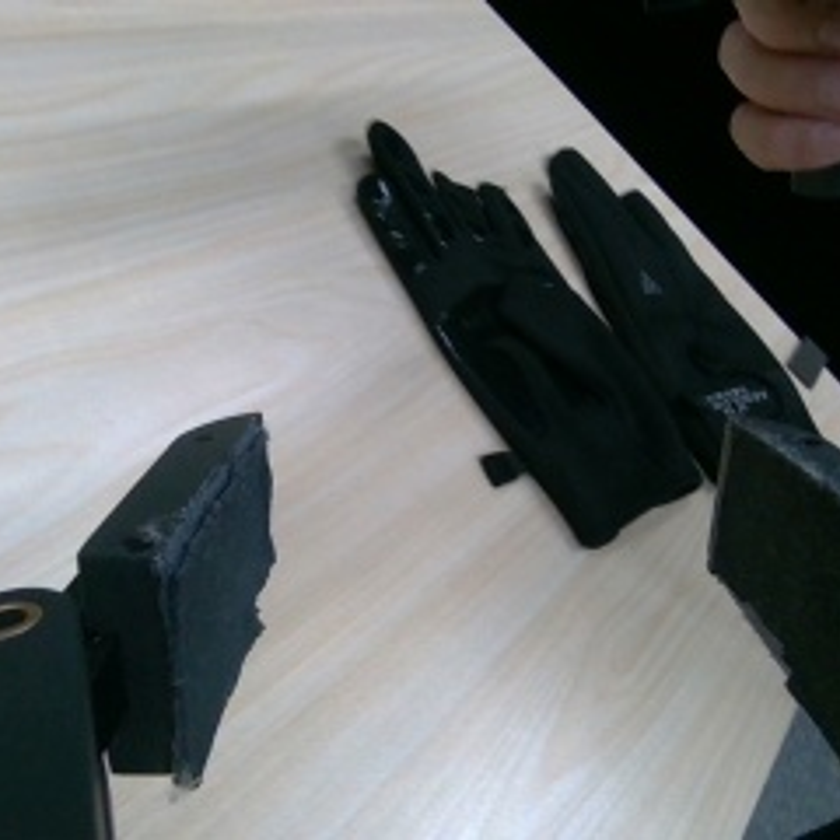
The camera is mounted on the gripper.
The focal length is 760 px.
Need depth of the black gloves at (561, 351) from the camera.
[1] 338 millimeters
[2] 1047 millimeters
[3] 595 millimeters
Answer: 1
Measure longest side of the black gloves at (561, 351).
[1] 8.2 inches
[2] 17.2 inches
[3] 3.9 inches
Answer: 1
